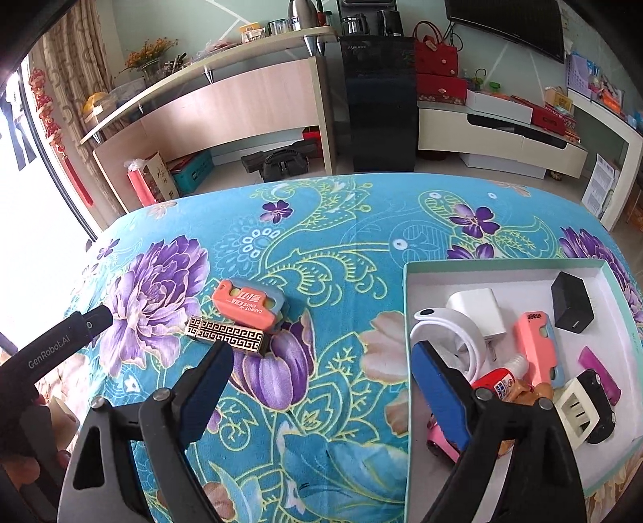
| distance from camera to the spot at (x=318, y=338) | 19.7 cm. |
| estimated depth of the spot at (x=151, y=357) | 19.9 cm. |
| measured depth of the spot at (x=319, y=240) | 26.1 cm. |
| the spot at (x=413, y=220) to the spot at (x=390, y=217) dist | 2.6 cm. |
